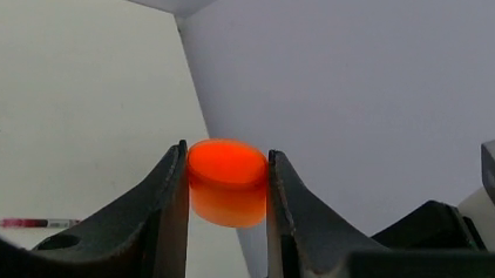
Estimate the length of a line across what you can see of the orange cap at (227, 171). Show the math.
Real size: about 2.7 cm
Edges: (227, 140), (227, 226)
Size in the image = 226 - 140 = 86 px
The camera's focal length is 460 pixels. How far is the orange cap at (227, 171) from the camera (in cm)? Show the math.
Depth = focal length * real size / size in the image = 460 * 2.7 / 86 = 14.4 cm
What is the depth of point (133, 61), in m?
0.794
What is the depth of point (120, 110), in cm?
72.6
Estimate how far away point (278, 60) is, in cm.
88.4
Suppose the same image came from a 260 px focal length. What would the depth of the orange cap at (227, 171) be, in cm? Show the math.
Depth = focal length * real size / size in the image = 260 * 2.7 / 86 = 8.2 cm
